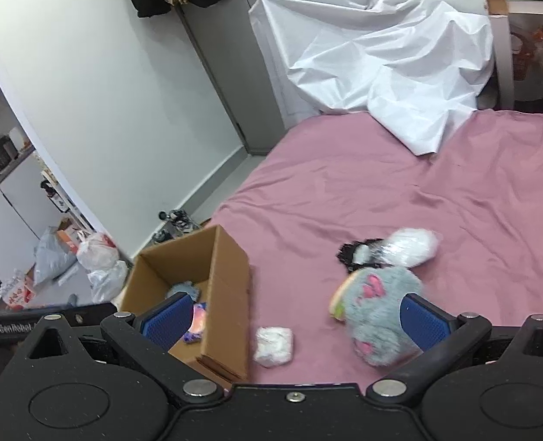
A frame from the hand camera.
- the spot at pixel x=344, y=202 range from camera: 50.2 cm
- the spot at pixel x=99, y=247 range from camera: 136.0 cm
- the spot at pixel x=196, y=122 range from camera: 163.6 cm
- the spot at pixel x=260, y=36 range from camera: 81.5 cm
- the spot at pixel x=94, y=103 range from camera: 121.1 cm
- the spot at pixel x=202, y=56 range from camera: 155.6 cm
